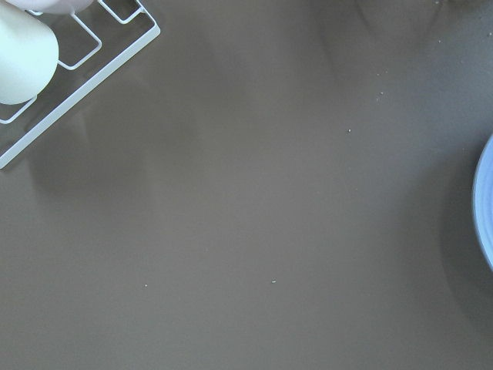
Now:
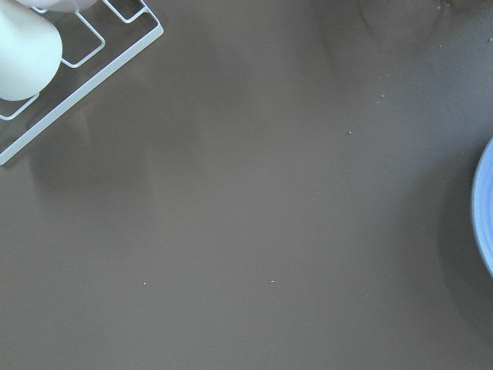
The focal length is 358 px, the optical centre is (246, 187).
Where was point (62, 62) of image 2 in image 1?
[58, 64]
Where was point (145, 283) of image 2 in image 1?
[146, 284]
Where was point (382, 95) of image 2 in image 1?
[381, 92]
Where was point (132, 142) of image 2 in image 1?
[130, 143]
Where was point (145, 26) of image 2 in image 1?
[142, 27]
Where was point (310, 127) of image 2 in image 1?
[310, 125]
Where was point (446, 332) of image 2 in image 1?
[448, 329]
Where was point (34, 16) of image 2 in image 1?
[29, 19]
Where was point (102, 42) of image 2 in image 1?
[99, 43]
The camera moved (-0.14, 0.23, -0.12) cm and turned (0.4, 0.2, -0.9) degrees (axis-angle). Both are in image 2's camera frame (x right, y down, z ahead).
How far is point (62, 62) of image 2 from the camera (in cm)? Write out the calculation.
Same point in image 1: (58, 64)
Lens distortion: small
Without the rotation = (58, 64) rotated by (-0.4, -0.2, 0.9) degrees = (59, 64)
Parallax in x = 59 − 62 = -3 px, too small to triangulate
Depth by eye ≈ 38.5 cm
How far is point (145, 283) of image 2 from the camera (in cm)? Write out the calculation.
Same point in image 1: (146, 284)
Lens distortion: small
Without the rotation = (146, 284) rotated by (-0.4, -0.2, 0.9) degrees = (143, 285)
Parallax in x = 143 − 145 = -2 px, too small to triangulate
Depth by eye ≈ 35.1 cm
